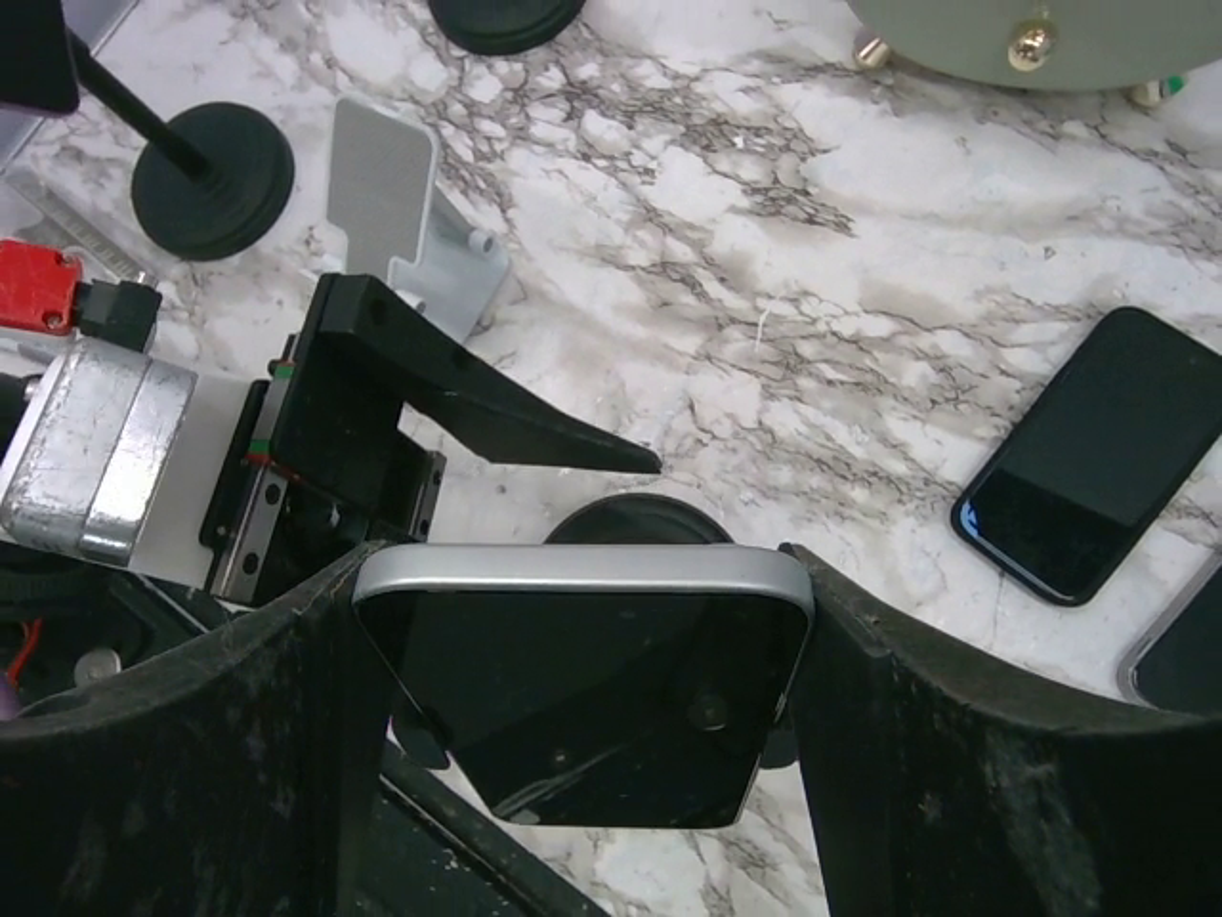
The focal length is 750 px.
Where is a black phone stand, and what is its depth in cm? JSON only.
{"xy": [214, 170], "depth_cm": 48.4}
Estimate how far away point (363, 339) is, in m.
0.216
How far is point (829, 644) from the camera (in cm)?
10.8
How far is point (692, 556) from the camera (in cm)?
11.3
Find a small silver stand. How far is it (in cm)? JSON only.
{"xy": [409, 237], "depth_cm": 36.8}
